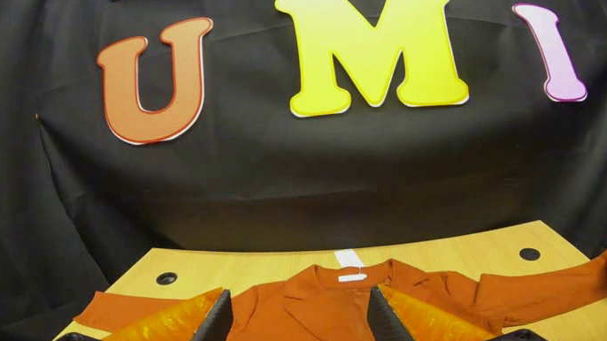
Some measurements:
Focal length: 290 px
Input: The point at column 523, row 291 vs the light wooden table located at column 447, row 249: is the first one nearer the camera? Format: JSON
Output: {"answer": true}
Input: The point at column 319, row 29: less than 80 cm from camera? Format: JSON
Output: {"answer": true}
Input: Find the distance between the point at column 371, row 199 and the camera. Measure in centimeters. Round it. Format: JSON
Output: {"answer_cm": 53}
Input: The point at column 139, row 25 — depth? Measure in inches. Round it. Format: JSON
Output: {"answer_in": 19}
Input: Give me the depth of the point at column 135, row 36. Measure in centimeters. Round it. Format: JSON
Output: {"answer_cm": 50}
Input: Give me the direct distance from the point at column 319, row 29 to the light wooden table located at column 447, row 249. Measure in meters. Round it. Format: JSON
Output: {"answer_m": 0.55}
